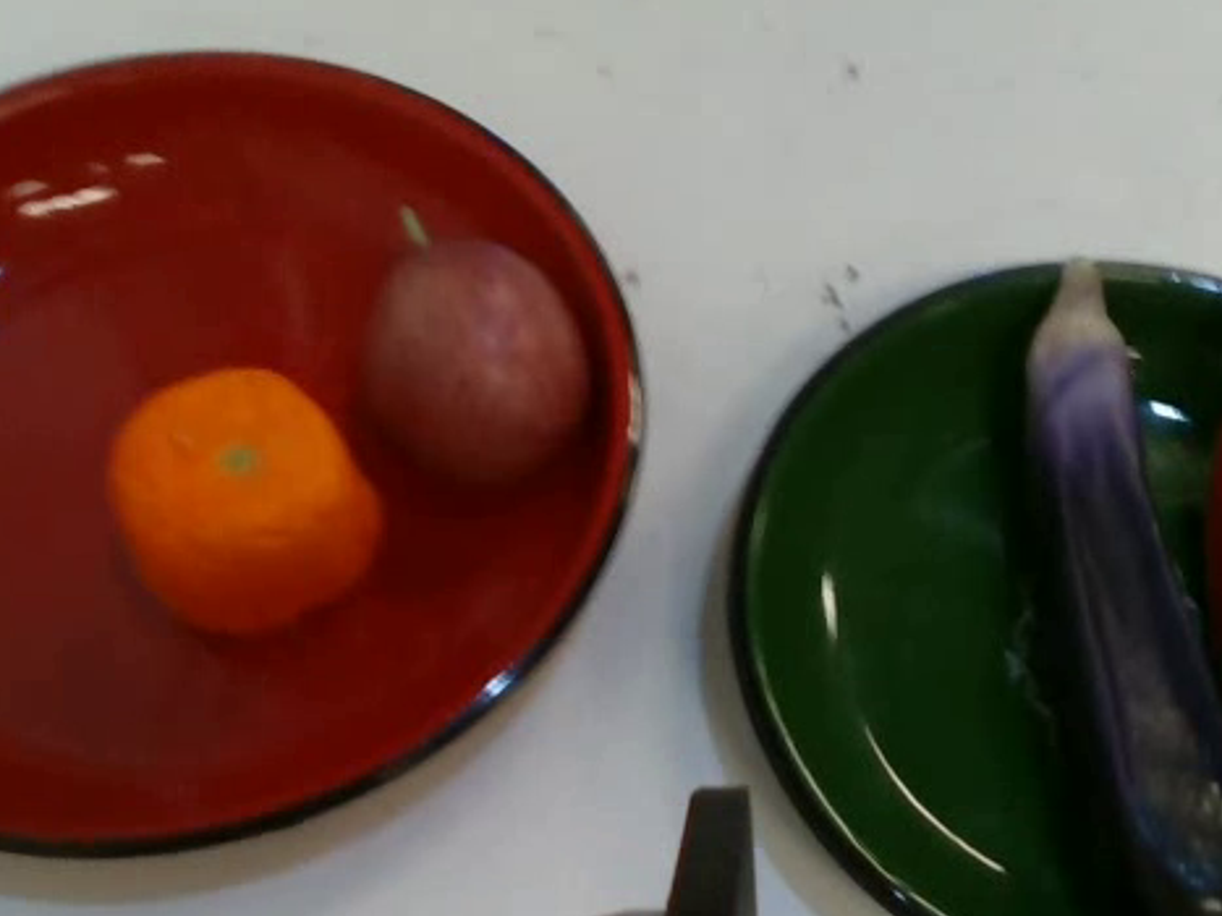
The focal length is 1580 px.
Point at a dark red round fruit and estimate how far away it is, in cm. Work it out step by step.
Location: (474, 357)
Endpoints: (476, 242), (476, 480)
Span in the image = 480 − 242 = 238 px
Real span ≈ 6.5 cm
Depth = focal length × real span ÷ span in the image = 1580 × 6.5 ÷ 238 = 43.2 cm
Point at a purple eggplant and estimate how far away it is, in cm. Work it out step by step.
Location: (1136, 634)
Endpoints: (1053, 632), (1186, 594)
Span in the image = √((1186 − 1053)² + (632 − 594)²) = 138 px
Real span ≈ 3.7 cm
Depth = focal length × real span ÷ span in the image = 1580 × 3.7 ÷ 138 = 42.4 cm
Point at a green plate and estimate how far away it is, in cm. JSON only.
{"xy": [885, 634], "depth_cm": 44.6}
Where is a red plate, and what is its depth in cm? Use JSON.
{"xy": [74, 687], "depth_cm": 41.8}
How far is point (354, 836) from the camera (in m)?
0.409
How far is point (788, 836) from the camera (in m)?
0.419
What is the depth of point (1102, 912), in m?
0.408
